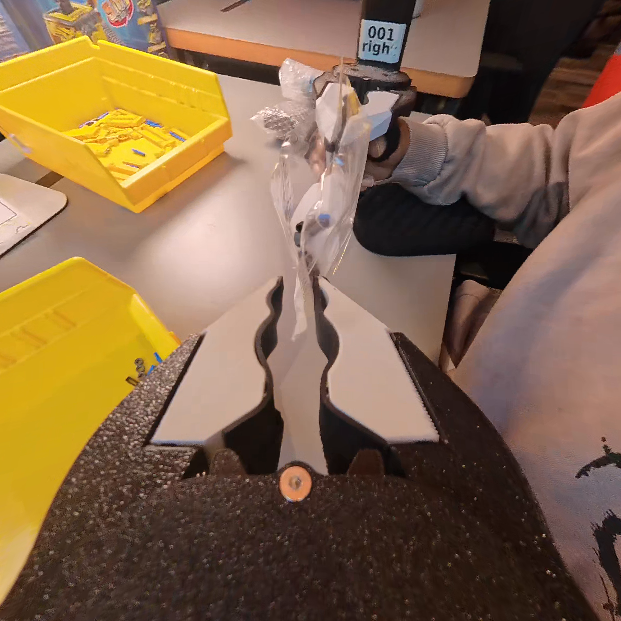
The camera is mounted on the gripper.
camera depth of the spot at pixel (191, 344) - 4 in
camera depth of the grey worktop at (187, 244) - 14 in
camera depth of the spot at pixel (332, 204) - 5 in
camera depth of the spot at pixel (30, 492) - 8 in
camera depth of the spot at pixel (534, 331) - 8 in
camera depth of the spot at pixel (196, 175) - 17 in
